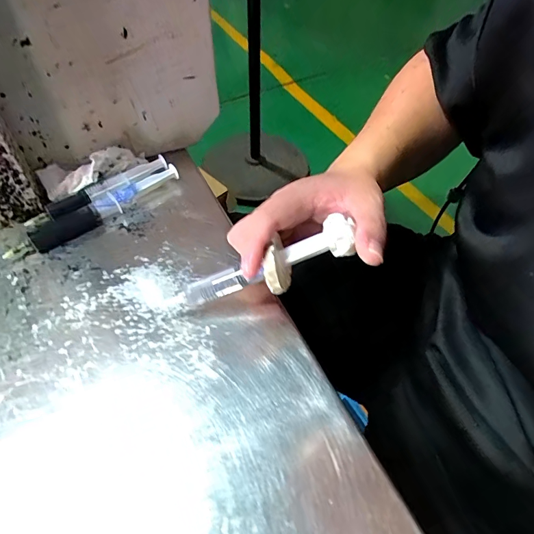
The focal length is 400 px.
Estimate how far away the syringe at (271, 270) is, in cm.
26.8
